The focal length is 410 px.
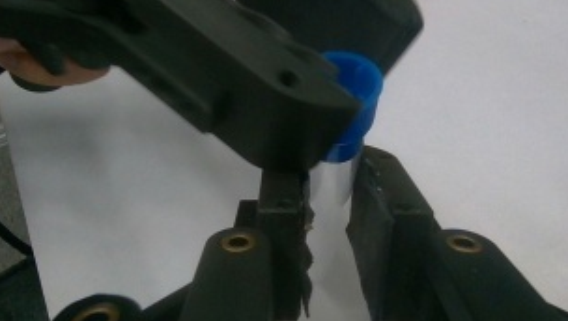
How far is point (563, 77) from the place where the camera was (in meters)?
0.28

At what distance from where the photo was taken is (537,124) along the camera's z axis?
0.26 m

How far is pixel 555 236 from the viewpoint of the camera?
0.697 feet

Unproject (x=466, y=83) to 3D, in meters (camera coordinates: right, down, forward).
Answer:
(0.129, -0.055, 0.286)

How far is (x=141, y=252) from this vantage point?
0.22 meters

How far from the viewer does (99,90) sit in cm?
29.8

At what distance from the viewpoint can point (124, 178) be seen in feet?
0.81

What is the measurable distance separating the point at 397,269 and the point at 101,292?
17.5 cm

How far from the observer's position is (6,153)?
3.712ft

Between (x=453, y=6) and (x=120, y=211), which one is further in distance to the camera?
(x=453, y=6)

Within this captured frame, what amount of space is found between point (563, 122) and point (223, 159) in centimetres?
22.0

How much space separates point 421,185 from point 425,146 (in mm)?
30

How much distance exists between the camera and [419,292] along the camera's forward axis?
0.261 ft

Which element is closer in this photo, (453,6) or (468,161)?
(468,161)

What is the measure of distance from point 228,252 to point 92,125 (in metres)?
0.24

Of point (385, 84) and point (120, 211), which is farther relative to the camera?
point (385, 84)

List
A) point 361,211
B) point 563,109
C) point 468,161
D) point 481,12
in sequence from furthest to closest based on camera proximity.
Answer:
1. point 481,12
2. point 563,109
3. point 468,161
4. point 361,211

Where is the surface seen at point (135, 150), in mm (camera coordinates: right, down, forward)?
(-95, -7, 261)

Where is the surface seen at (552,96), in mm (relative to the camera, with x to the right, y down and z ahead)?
(184, -44, 275)

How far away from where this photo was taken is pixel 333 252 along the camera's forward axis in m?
0.21

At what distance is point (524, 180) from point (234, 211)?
0.17 metres

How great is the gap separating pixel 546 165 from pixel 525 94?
0.201 feet

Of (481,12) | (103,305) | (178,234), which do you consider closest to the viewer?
(103,305)
